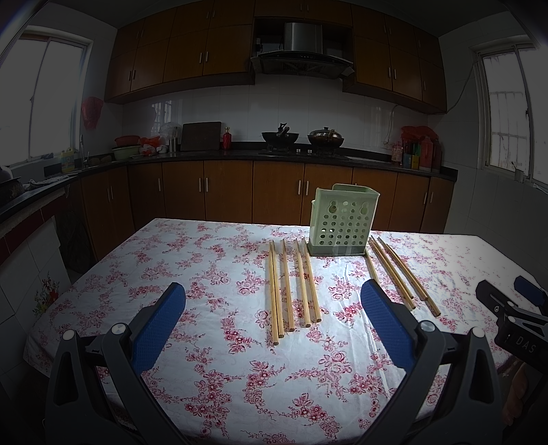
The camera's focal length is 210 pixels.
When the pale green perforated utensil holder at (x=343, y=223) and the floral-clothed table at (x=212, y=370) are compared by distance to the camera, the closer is the floral-clothed table.
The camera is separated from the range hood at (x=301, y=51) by 1.234 m.
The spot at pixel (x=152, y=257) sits 0.371 m from the camera.
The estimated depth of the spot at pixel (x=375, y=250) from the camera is 0.452 m.
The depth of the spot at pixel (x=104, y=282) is 0.273 m.
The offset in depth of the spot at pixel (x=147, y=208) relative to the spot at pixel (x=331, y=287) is 1.285 m.
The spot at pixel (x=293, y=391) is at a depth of 0.161 m.
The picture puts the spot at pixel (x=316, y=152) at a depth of 1.645 m.
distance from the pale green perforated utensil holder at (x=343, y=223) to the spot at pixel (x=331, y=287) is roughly 0.136 m
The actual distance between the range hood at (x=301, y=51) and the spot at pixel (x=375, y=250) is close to 1.596 m.
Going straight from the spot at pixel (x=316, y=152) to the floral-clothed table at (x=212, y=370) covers 1.692 m.
